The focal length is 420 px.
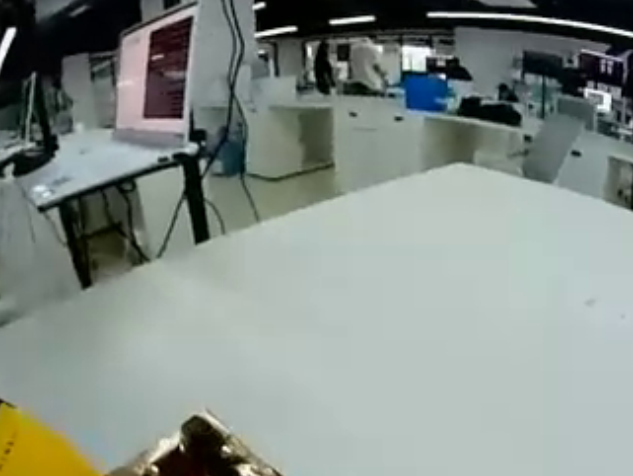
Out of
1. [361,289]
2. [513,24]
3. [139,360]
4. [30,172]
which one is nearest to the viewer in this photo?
[139,360]

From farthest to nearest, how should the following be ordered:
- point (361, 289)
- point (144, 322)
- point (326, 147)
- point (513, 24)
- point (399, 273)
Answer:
point (513, 24) → point (326, 147) → point (399, 273) → point (361, 289) → point (144, 322)

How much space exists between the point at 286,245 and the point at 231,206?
8.675 feet

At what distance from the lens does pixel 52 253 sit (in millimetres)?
1514

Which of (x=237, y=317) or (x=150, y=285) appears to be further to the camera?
(x=150, y=285)

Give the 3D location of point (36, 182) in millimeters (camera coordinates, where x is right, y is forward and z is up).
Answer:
(-456, 578, 111)

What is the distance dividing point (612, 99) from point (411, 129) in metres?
2.806

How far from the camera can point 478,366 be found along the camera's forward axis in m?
0.330

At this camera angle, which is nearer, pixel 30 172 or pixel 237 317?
pixel 237 317

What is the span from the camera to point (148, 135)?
69.1 centimetres

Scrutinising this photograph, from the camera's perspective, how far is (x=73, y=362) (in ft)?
1.127

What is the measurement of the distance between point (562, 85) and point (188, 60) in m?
4.727

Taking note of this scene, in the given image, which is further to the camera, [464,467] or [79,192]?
[79,192]

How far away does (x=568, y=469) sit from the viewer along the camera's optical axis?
8.60 inches

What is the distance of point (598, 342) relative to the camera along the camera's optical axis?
0.350m

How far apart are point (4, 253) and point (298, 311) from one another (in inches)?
63.31

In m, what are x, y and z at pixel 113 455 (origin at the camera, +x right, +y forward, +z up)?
(-0.145, 0.243, -0.151)

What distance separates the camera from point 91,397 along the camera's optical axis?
11.72 inches

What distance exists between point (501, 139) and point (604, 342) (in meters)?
2.602

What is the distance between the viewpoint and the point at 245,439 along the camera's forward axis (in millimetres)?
263

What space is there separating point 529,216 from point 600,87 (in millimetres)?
4297

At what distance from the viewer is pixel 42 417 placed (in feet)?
0.889

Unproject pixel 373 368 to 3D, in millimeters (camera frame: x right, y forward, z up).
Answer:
(49, 335, -107)
